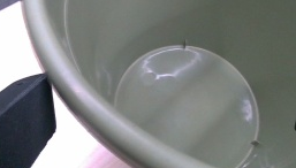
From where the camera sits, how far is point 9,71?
306mm

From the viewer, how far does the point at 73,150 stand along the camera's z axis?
26.7cm

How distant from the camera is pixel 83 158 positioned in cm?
26.4

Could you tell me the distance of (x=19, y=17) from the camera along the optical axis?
34.4 cm

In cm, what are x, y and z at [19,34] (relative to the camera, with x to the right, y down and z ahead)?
(-17.2, -6.7, 33.2)

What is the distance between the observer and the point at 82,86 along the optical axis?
78 millimetres

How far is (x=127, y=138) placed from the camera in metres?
0.071

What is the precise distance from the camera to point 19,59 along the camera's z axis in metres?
0.315

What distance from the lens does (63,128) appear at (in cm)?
27.7

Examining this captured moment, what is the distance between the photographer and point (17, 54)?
0.317 metres

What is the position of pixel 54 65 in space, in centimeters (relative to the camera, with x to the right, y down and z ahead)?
(-3.0, -0.6, 8.1)

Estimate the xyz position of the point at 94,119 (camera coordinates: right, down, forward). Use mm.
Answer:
(-16, 10, 74)
